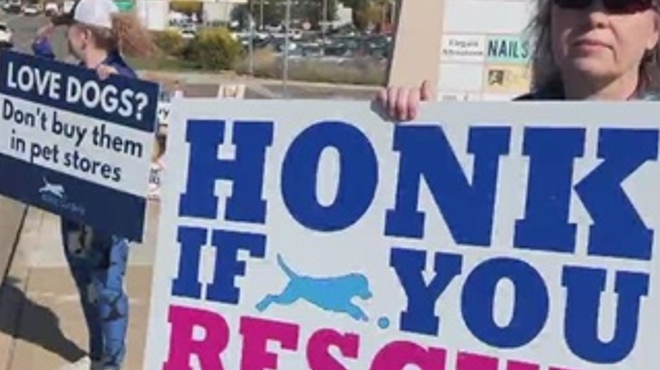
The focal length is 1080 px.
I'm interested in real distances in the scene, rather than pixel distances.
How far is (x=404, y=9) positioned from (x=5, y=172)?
767 cm

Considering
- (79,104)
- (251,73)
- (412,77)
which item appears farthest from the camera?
(251,73)

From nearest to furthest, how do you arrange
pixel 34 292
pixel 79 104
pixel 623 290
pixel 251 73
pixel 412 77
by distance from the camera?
pixel 623 290, pixel 79 104, pixel 34 292, pixel 412 77, pixel 251 73

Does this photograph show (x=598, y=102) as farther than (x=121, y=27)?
No

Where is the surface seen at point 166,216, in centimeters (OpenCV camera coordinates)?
(-34, 7, 227)

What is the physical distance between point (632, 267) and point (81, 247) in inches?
135

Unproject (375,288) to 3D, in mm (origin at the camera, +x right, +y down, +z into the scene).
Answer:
(86, 196, 2052)

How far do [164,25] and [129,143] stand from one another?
48.8 m

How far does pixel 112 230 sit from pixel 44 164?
0.61 metres

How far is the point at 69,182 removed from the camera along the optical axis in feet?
15.4

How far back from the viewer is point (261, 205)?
2162 millimetres

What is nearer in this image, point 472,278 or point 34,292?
point 472,278

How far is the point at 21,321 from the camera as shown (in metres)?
5.94

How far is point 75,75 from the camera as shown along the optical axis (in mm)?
4656

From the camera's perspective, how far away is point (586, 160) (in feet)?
6.02

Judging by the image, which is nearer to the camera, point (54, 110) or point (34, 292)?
point (54, 110)

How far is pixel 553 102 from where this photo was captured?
6.12 feet

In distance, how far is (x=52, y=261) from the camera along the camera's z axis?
293 inches

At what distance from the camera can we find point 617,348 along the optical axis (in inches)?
70.4

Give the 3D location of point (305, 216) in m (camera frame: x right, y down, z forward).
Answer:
(-0.05, 0.06, 2.12)

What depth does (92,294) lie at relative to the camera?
4810 millimetres

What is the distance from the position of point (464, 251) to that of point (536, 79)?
0.39m

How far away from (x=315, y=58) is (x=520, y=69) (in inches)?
1201
